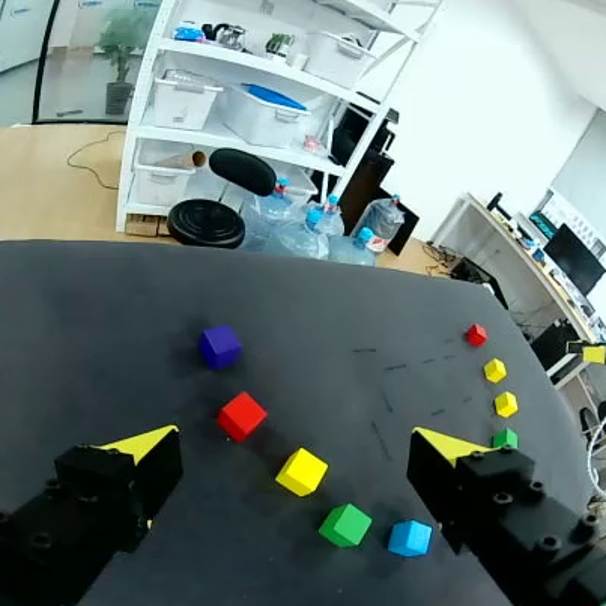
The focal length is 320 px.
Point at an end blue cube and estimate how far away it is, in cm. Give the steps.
Location: (221, 346)
Endpoints: (210, 327), (229, 364)
Apparent size = √((229 - 210)² + (364 - 327)²) = 42 px
Physical size ≈ 4.1 cm
Distance = focal length · physical size / apparent size = 320 · 4.1 / 42 = 31.2 cm
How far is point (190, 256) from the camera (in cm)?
40.9
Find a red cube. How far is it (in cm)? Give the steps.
Location: (241, 415)
Endpoints: (227, 403), (253, 429)
Apparent size = √((253 - 227)² + (429 - 403)²) = 37 px
Physical size ≈ 3.1 cm
Distance = focal length · physical size / apparent size = 320 · 3.1 / 37 = 26.8 cm
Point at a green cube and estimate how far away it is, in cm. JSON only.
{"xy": [345, 527], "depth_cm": 22.3}
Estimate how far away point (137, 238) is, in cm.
143.1
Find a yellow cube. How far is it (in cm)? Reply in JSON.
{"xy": [301, 475], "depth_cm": 24.4}
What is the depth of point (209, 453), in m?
0.255
